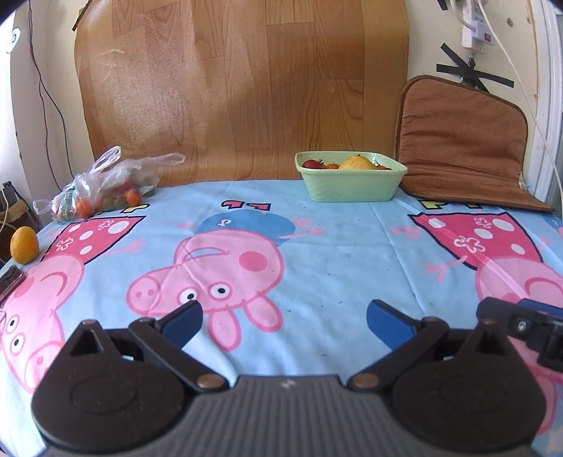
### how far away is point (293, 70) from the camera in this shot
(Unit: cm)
Somewhere near 41.0 centimetres.

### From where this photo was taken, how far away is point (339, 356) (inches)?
Roughly 6.6 inches.

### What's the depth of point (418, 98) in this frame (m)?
That's 0.415 metres.

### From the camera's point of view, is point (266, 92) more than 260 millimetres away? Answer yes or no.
Yes.

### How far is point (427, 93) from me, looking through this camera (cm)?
About 40.6 centimetres.

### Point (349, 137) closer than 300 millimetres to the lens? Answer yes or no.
No.

